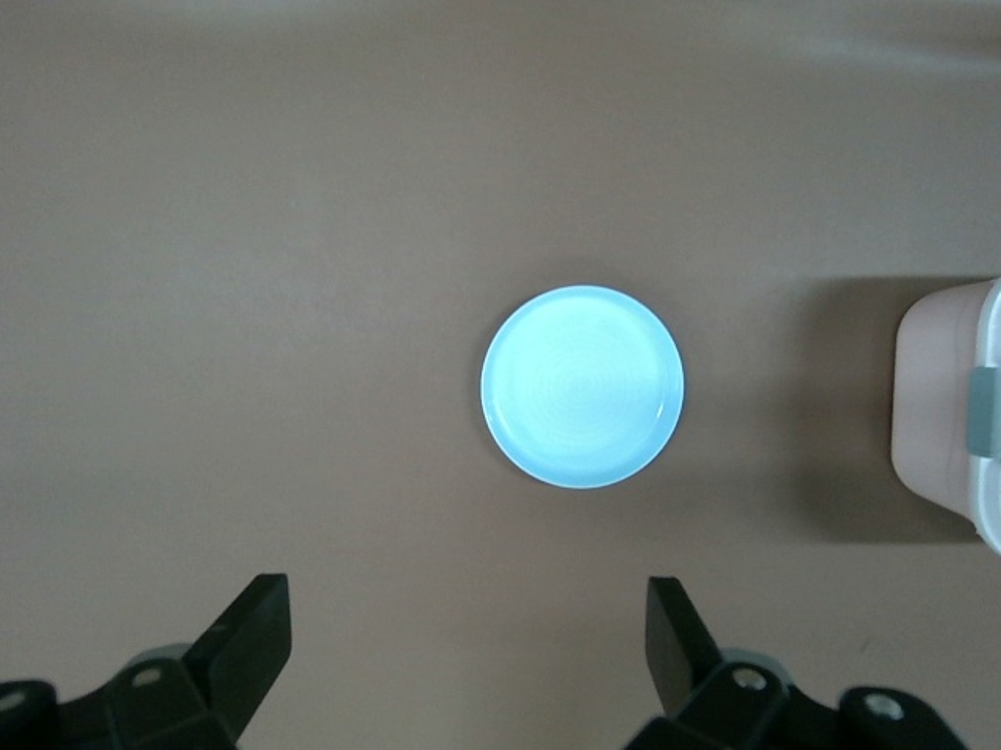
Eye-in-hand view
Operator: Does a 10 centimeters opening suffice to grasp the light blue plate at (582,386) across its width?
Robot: No.
